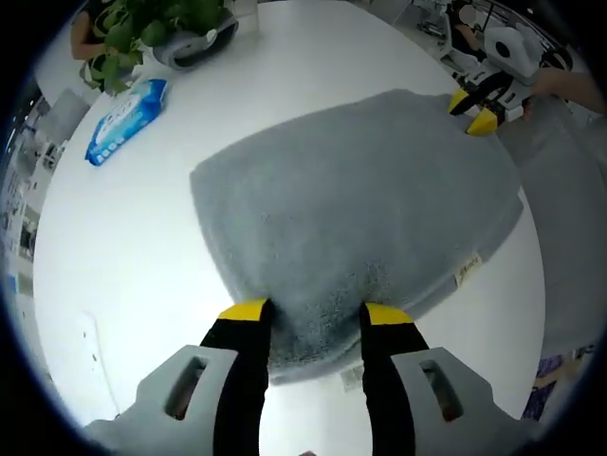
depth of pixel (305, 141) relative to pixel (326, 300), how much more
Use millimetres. 52
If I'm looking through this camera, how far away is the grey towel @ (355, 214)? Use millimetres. 133
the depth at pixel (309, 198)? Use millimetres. 137
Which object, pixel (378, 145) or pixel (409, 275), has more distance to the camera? pixel (378, 145)
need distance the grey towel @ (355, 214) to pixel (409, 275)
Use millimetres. 55
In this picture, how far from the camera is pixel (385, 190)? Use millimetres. 141
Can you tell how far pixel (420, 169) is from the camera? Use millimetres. 149
